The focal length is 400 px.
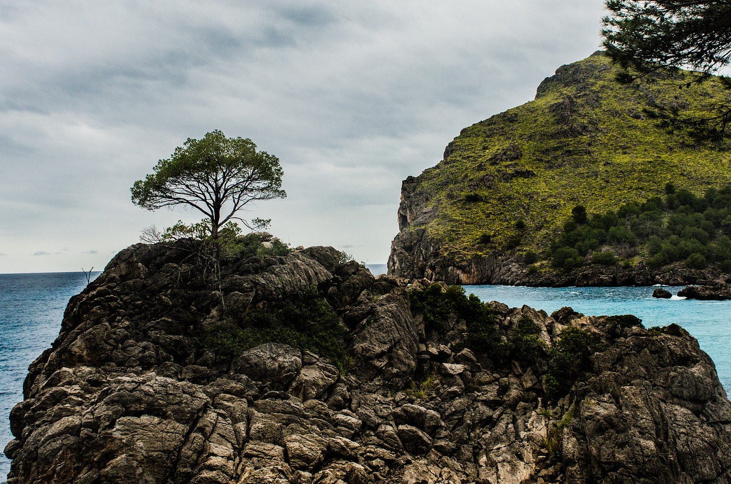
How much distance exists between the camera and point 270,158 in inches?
1268

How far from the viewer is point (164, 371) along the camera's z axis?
760 inches

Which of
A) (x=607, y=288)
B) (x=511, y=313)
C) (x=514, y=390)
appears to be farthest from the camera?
(x=607, y=288)

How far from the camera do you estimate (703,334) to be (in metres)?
39.9

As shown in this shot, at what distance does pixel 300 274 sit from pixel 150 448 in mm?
15105

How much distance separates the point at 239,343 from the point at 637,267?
265 feet

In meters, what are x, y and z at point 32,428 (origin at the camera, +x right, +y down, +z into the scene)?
(-12.89, 7.22, 15.63)

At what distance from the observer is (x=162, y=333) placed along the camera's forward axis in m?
21.6

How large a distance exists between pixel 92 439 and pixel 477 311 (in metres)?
23.2

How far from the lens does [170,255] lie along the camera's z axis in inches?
1097

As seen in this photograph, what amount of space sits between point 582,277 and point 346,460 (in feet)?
247

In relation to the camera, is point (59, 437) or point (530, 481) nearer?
point (59, 437)

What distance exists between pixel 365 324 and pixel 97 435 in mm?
15151

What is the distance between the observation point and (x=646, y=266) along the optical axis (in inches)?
3041

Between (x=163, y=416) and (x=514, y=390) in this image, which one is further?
(x=514, y=390)

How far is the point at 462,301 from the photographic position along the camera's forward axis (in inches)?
1178

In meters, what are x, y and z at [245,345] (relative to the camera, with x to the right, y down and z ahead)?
(-6.41, 5.51, 21.55)

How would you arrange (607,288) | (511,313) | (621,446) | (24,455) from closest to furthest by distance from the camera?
(24,455) < (621,446) < (511,313) < (607,288)

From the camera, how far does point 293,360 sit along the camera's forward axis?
21250 millimetres

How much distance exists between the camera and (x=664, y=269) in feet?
243

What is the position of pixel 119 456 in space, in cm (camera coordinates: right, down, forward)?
(-868, 754, 1423)

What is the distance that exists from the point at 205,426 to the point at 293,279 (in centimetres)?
1257

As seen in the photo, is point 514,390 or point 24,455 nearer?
point 24,455
